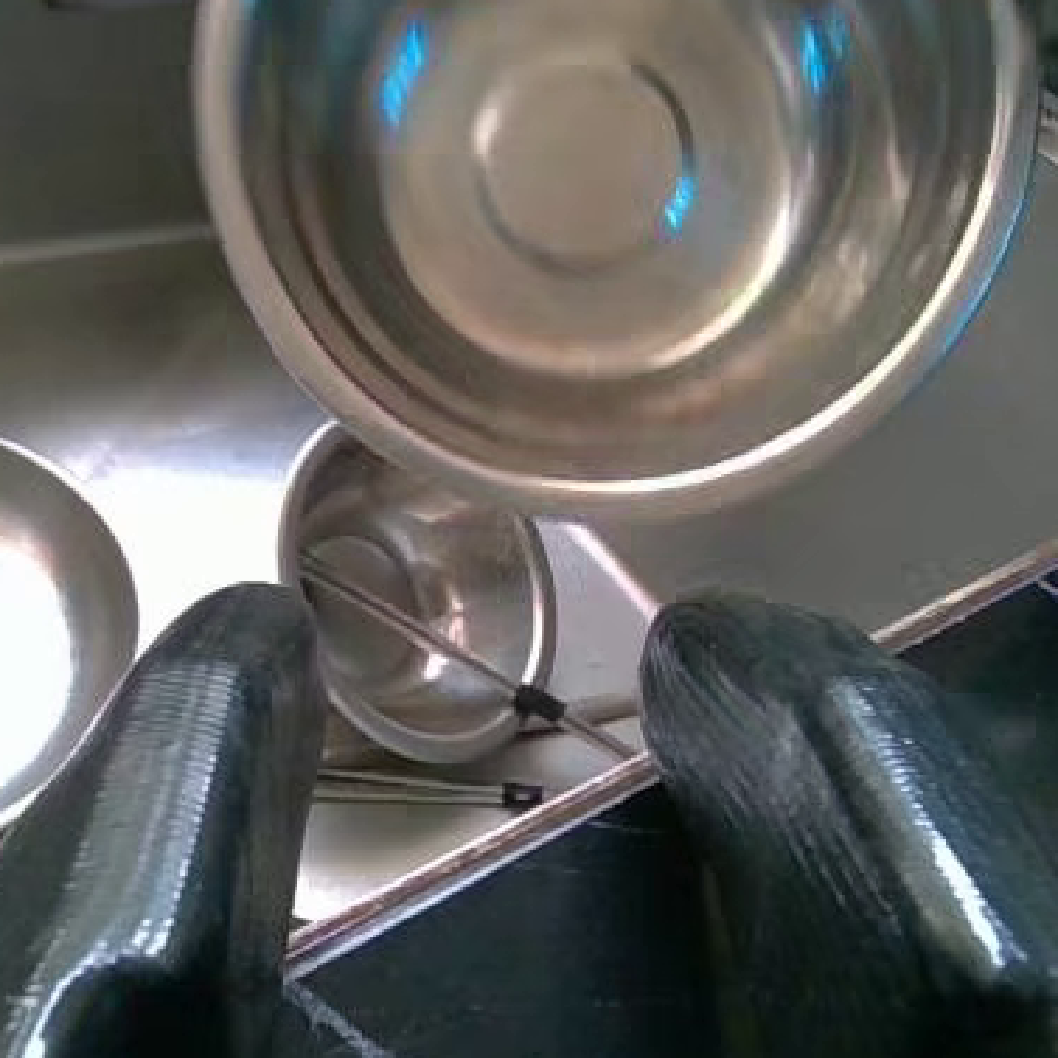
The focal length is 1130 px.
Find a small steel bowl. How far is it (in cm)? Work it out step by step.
Location: (453, 559)
Edges: (278, 547), (545, 678)
Size in the image = sqrt((545 - 278)^2 + (678 - 547)^2) = 297 px
Physical size: about 11.2 cm
Distance from the camera = focal length * physical size / size in the image = 1130 * 11.2 / 297 = 42.6 cm
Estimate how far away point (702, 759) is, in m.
0.083
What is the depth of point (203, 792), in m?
0.064
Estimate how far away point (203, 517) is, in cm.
44.9
